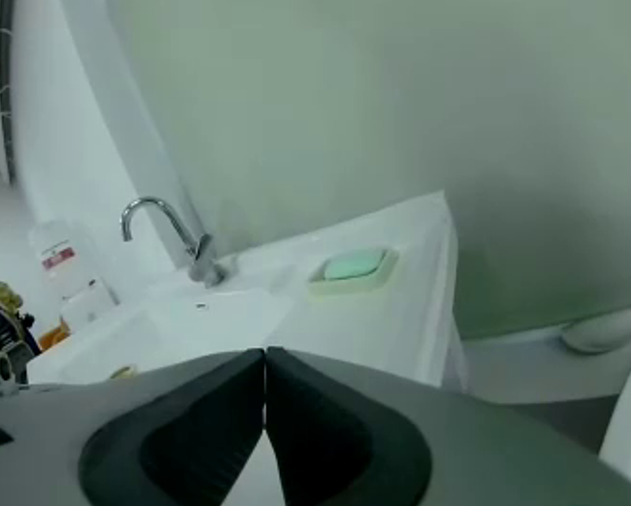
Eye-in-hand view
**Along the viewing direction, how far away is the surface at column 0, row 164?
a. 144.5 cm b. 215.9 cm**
b

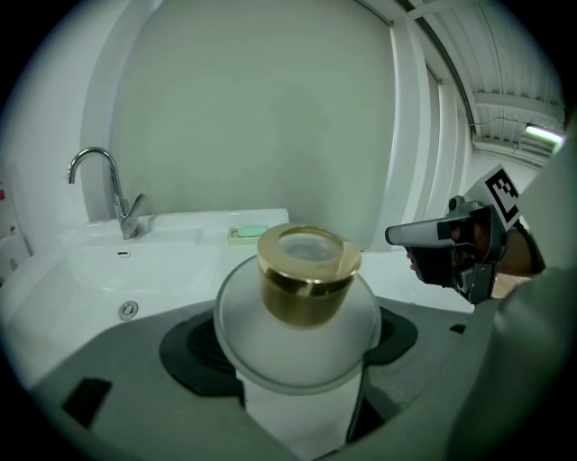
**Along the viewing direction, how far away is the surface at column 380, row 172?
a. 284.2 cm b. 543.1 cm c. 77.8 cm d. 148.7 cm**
c

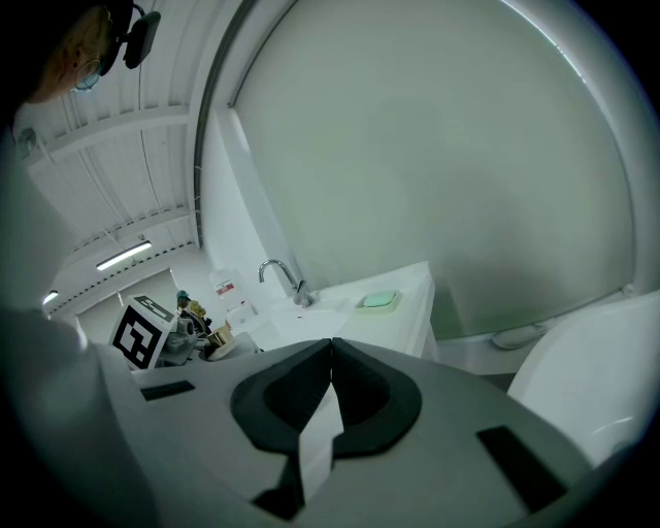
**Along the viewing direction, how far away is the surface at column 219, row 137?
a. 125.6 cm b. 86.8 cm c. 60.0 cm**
b

